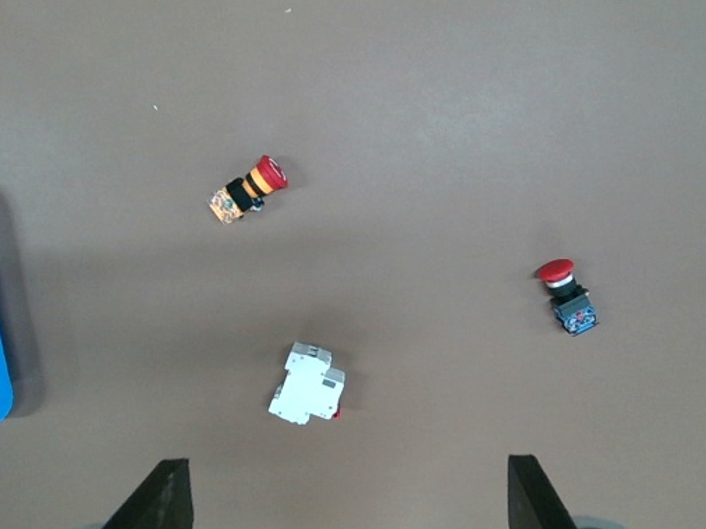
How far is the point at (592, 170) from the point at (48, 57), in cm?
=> 57.1 cm
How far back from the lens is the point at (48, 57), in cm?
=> 55.8 cm
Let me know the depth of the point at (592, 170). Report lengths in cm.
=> 55.9 cm
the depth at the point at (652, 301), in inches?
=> 22.9 in
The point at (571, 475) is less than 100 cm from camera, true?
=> Yes
